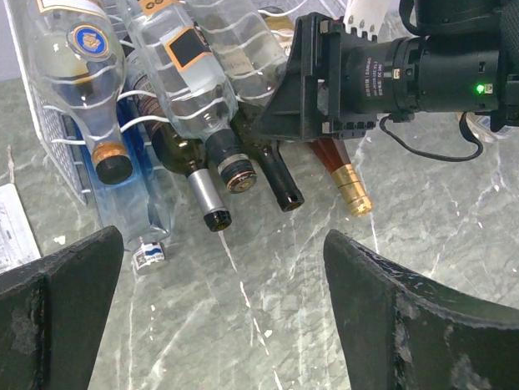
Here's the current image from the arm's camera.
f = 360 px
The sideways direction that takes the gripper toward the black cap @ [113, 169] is left.
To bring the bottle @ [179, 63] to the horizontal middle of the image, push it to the right.
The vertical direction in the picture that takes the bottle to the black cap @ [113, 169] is down.
